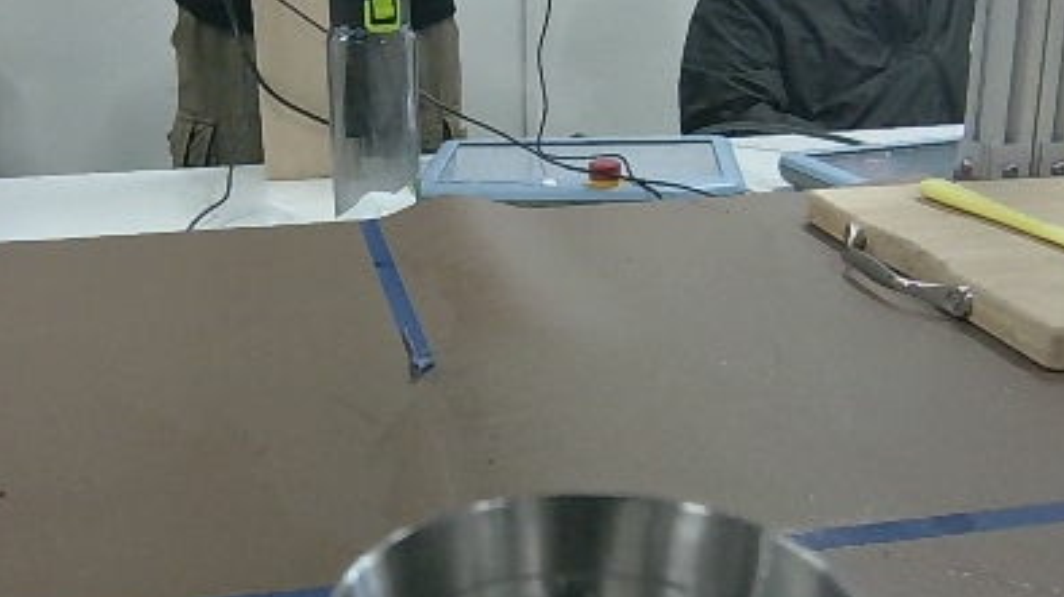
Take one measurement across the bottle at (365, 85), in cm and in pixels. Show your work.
True span ~ 6.4 cm
Edges: (331, 87), (414, 84)
Apparent span = sqrt((414 - 331)**2 + (87 - 84)**2) = 83 px
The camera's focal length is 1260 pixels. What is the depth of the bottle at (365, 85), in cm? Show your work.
Distance from the camera = focal length * true span / apparent span = 1260 * 6.4 / 83 = 97.2 cm
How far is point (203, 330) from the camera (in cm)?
54.3
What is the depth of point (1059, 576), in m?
0.336
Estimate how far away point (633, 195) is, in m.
1.097
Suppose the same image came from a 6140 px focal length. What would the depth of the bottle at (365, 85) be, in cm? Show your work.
Distance from the camera = focal length * true span / apparent span = 6140 * 6.4 / 83 = 473.4 cm
